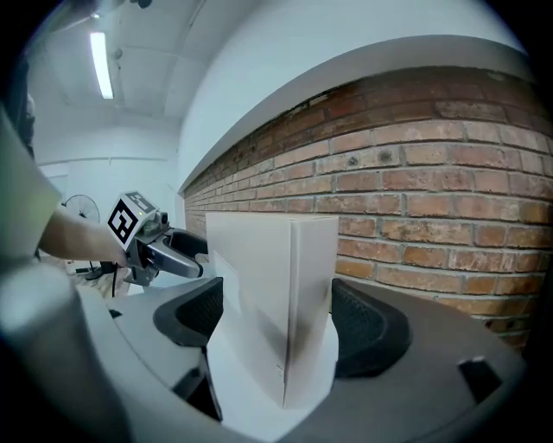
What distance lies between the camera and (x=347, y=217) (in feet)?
1.094

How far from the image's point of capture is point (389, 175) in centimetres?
25.0

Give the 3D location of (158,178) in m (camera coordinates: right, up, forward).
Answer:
(-2.403, 0.800, 2.058)

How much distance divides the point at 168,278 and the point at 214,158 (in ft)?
2.582

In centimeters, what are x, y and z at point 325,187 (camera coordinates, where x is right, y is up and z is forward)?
(14.6, 9.3, 37.4)

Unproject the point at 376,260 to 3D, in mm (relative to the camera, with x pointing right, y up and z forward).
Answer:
(258, -111, 281)

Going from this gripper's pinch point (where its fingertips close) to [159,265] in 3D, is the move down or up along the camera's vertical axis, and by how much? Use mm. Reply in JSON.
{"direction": "down", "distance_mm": 20}

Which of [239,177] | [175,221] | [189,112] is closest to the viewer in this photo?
[239,177]

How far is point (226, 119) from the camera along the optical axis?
51.0 centimetres

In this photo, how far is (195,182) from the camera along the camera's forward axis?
1526mm

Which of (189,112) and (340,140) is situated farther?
(189,112)

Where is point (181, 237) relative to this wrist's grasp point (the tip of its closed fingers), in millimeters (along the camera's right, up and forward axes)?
(-193, 12, 132)

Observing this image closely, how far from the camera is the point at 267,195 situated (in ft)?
1.829

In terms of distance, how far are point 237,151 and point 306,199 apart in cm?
56.1

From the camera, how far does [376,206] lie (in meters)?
0.279

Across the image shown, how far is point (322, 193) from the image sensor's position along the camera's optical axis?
1.250 ft

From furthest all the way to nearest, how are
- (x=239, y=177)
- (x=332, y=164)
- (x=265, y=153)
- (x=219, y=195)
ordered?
(x=219, y=195)
(x=239, y=177)
(x=265, y=153)
(x=332, y=164)

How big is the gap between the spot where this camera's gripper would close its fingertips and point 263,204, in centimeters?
48.9

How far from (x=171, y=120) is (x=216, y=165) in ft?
8.813

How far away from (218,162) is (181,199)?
2111 mm

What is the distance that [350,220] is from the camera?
1.078ft

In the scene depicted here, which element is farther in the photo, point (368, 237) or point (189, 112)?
point (189, 112)

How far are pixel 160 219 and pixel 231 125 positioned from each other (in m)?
0.496

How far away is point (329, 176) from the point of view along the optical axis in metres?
0.362

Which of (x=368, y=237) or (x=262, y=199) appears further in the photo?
(x=262, y=199)

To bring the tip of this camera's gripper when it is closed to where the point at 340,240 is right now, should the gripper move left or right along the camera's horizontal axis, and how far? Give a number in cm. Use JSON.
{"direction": "right", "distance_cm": 19.1}

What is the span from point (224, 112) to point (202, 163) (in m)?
0.501
